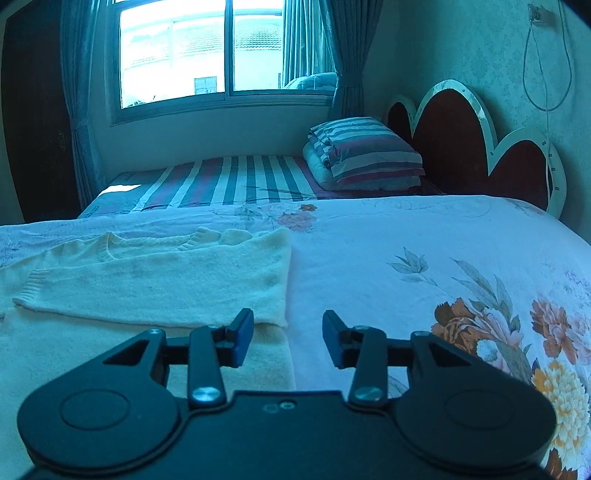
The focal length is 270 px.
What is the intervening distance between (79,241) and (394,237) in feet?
1.624

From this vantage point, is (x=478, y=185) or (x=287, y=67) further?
(x=287, y=67)

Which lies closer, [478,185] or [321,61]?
[478,185]

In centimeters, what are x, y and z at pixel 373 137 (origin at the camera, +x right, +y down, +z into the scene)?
(41.1, -56.9, 123.2)

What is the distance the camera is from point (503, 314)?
0.793 ft

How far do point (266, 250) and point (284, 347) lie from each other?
149 millimetres

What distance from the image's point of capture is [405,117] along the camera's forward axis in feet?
4.989

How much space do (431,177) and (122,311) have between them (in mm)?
1568

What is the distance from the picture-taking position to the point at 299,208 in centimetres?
45.9

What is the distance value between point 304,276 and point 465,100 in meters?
1.291

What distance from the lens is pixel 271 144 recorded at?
1.811 metres

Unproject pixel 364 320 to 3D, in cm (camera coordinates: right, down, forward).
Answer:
(7.1, 6.4, 25.2)

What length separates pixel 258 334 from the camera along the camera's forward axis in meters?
0.236

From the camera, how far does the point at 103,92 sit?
1.348 meters

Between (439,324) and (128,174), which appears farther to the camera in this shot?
(128,174)

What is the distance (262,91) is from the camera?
1.661m

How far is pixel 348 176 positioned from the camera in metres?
1.226

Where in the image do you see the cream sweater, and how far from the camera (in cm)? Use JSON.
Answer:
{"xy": [159, 281], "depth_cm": 29.6}
